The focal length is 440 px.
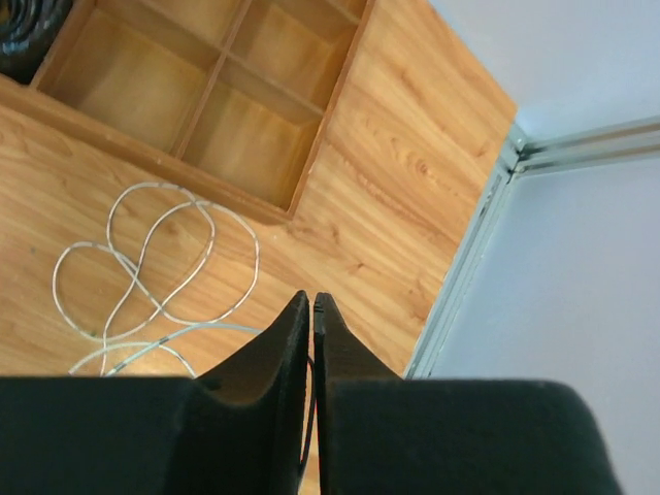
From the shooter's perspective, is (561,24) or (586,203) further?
(586,203)

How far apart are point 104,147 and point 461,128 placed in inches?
13.90

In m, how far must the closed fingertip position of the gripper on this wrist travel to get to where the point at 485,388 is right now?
0.117

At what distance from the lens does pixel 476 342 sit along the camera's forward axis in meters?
0.499

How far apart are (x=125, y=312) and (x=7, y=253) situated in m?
0.080

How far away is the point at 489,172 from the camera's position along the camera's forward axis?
0.505 m

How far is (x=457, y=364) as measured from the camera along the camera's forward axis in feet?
1.652

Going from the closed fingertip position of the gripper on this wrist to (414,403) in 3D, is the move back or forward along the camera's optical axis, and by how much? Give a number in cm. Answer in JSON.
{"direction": "back", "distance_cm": 11.7}

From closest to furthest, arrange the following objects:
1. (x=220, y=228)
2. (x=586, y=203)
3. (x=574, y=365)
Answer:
(x=220, y=228)
(x=574, y=365)
(x=586, y=203)

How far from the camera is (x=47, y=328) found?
289 millimetres

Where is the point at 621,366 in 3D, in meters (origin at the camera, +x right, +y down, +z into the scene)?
(0.247, 0.101, 0.372)

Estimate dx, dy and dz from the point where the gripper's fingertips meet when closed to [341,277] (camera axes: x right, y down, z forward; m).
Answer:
(0.016, 0.009, 0.254)

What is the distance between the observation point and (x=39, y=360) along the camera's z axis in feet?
0.941

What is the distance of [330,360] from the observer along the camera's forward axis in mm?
88

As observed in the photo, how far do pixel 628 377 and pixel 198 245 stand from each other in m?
0.365

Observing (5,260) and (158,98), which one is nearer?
(5,260)

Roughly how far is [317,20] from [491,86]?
0.241m

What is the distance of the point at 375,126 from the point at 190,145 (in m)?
0.179

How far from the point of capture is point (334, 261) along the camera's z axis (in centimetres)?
40.0

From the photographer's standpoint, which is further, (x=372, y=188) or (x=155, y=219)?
(x=372, y=188)

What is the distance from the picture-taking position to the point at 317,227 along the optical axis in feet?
1.281

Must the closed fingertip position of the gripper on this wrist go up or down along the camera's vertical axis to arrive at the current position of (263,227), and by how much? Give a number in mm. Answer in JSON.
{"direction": "up", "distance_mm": 35}

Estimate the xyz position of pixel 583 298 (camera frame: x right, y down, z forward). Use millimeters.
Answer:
(248, 50, 431)

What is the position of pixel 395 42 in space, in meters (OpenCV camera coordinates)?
(0.064, -0.201, 0.432)

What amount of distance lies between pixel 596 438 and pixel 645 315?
1.423ft

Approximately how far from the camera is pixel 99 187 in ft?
0.995

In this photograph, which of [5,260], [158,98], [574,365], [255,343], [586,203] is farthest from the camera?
[586,203]
